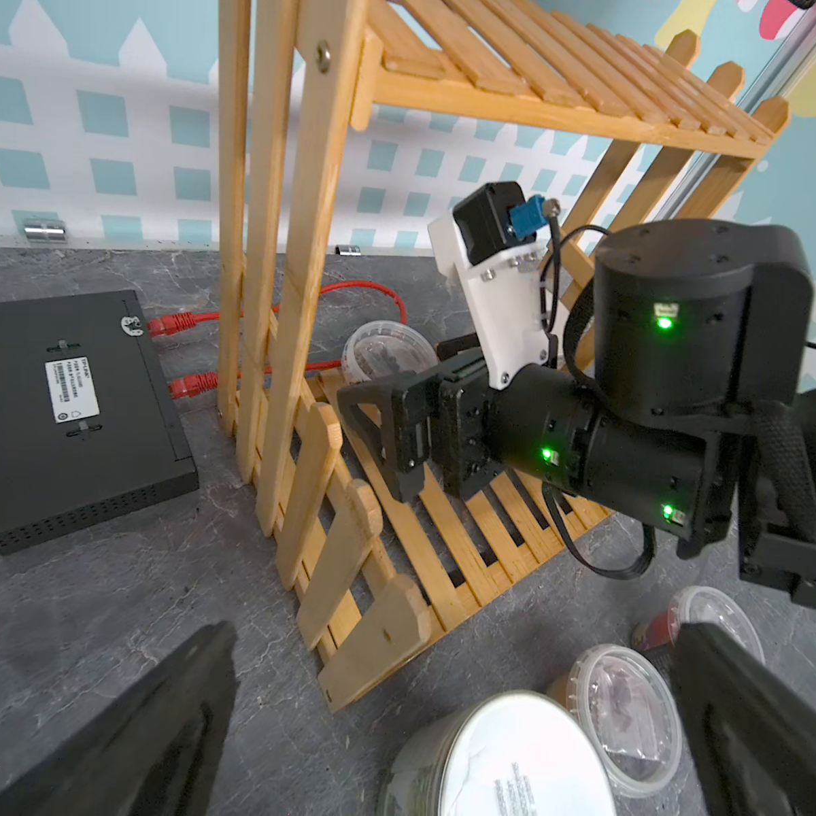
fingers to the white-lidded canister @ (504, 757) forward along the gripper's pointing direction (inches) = 1.8
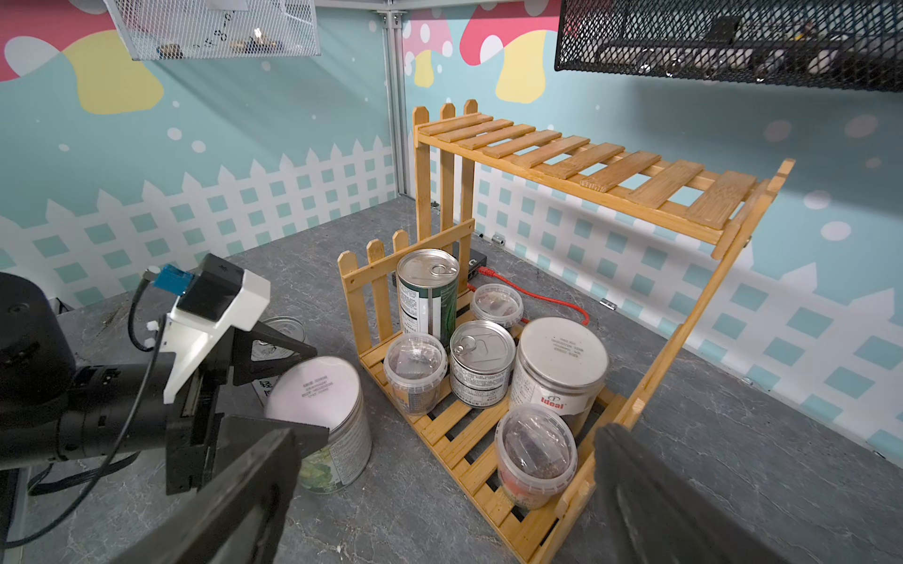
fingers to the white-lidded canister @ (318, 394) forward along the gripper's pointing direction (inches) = 6.1
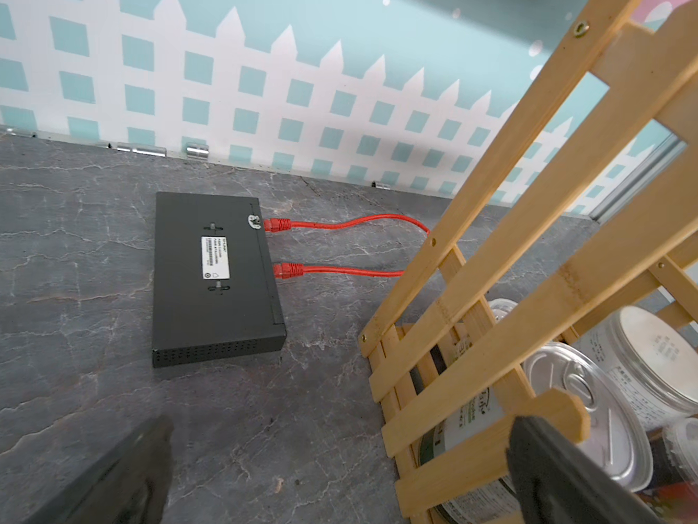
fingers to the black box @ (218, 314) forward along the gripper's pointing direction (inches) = 6.3
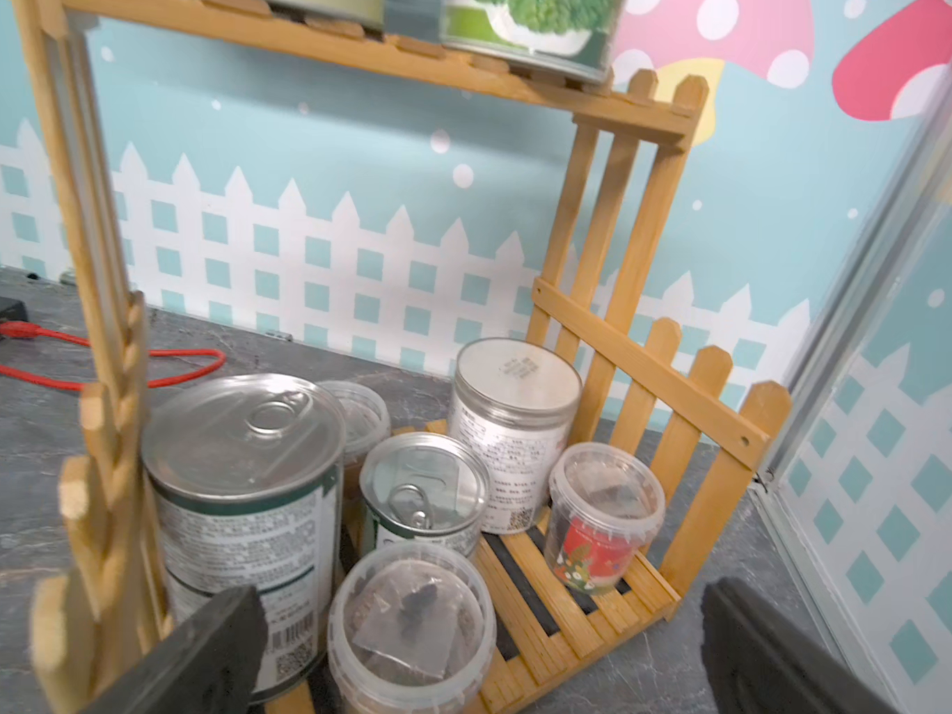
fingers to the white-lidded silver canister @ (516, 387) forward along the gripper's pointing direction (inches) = 7.9
